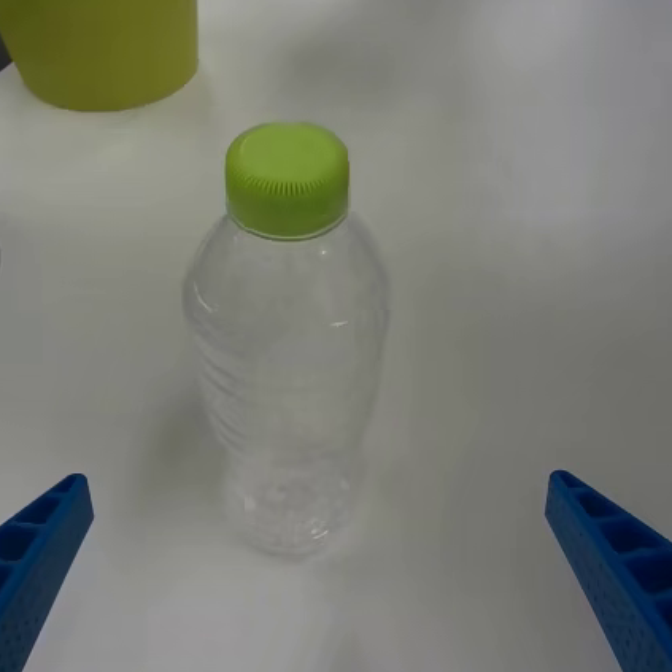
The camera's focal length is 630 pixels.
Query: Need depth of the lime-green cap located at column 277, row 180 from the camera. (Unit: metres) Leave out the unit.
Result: 0.146
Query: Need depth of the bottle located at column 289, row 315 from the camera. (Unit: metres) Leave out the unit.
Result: 0.169
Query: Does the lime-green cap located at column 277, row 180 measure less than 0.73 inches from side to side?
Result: no
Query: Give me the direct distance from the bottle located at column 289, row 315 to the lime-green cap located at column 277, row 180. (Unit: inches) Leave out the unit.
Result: 1.5
